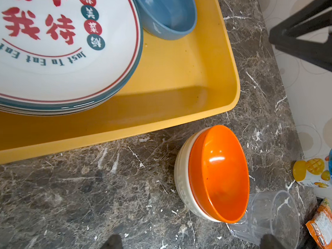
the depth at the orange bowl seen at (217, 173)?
11.8 inches
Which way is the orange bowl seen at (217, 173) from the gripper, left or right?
Right
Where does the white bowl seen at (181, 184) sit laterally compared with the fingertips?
Left by 0.4 inches
